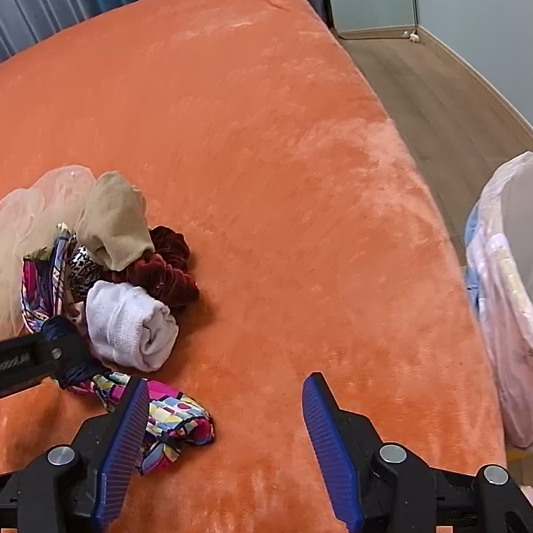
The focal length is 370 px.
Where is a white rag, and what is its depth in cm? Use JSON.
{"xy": [133, 330], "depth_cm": 20.6}
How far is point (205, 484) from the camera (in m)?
0.188
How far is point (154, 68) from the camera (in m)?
0.541
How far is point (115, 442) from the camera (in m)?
0.086
